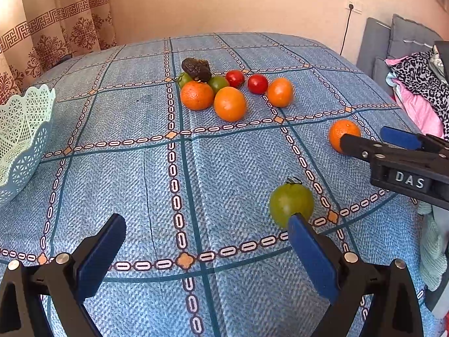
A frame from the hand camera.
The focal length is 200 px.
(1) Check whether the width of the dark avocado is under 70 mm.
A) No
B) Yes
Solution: B)
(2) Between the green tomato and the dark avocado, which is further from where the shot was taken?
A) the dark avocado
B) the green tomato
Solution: A)
